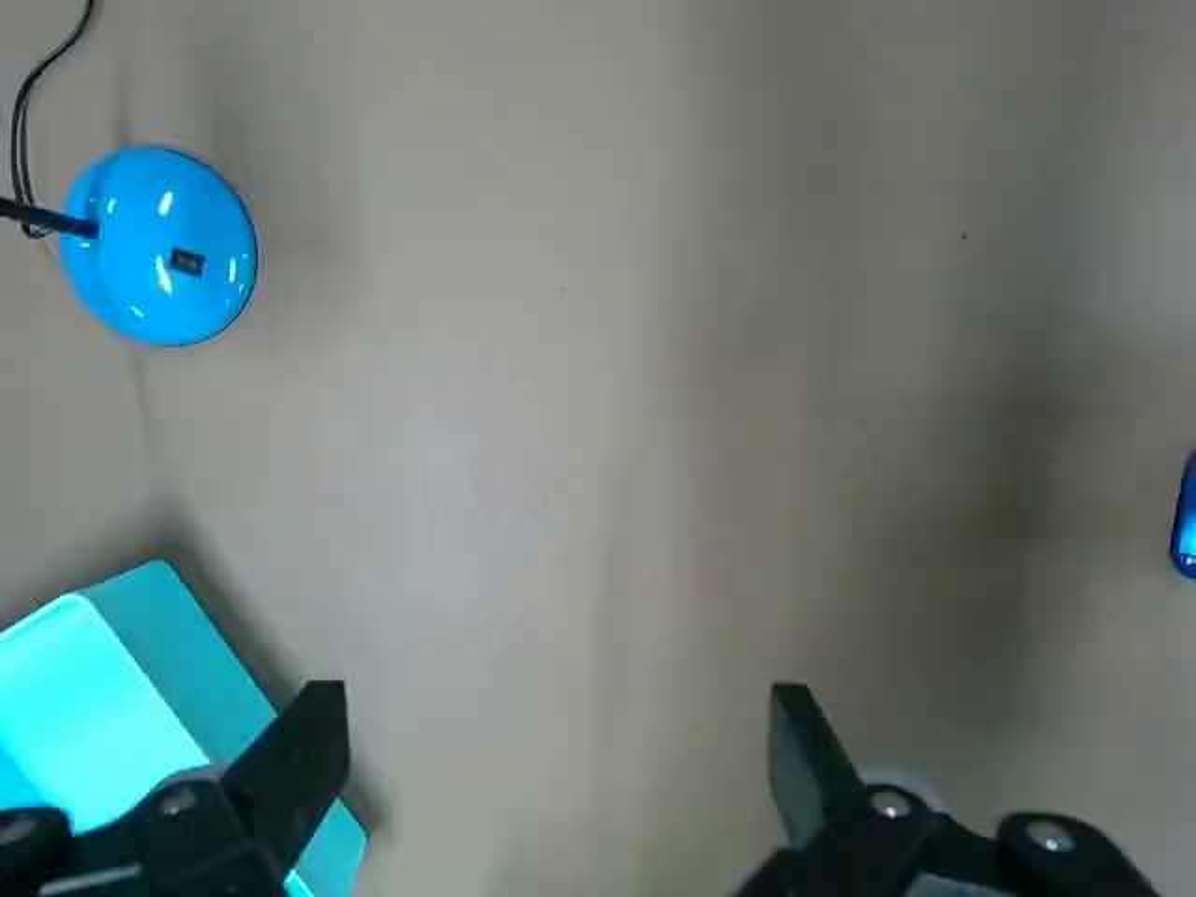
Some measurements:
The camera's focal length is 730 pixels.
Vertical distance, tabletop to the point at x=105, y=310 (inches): 0.6
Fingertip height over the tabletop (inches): 16.3
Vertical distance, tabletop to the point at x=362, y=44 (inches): 0.0
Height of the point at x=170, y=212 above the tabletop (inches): 0.7
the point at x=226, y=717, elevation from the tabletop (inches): 2.5
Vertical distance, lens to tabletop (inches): 21.9
